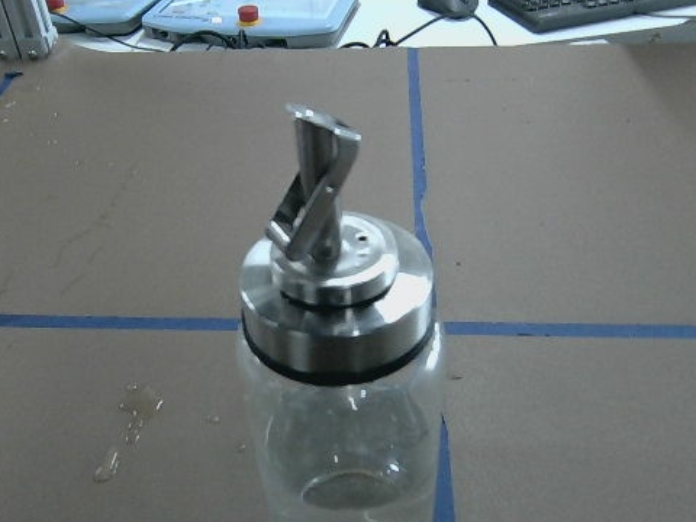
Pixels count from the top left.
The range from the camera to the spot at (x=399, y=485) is 7.8 inches.
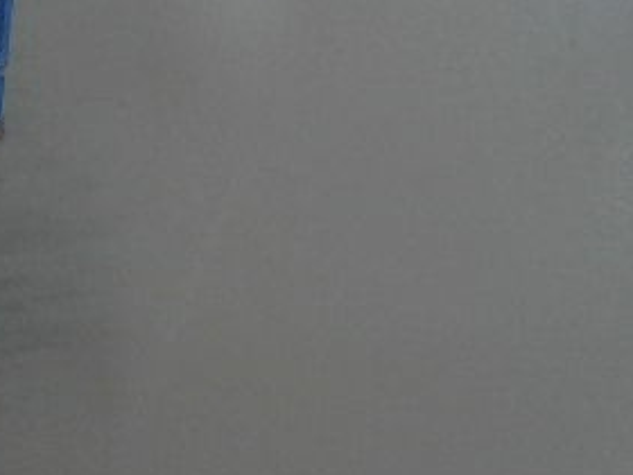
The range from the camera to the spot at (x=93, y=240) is 14.0 inches.
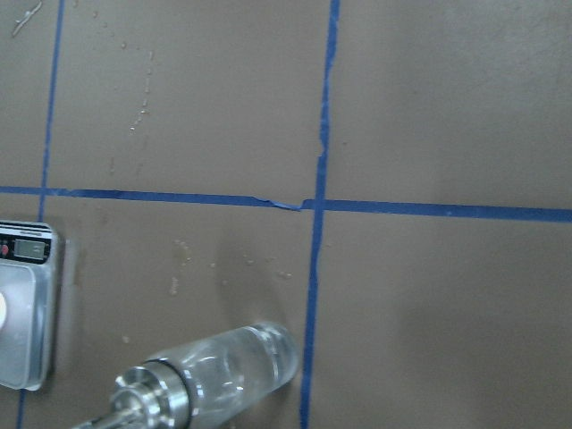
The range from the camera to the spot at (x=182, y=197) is 17.8 inches.
